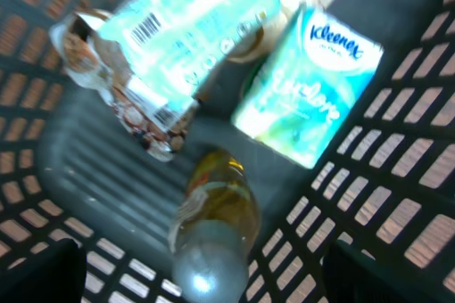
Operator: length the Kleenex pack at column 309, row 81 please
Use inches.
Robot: 2.9 inches, roughly.
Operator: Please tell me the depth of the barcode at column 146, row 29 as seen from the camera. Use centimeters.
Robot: 20.6 centimeters from the camera.
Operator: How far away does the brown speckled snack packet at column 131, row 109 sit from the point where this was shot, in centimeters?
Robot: Approximately 25.2 centimeters.
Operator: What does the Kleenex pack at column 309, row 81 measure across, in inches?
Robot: 2.0 inches wide.
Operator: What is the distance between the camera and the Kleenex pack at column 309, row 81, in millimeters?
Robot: I'd estimate 153 millimeters.
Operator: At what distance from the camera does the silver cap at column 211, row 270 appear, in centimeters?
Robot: Approximately 10.5 centimeters.
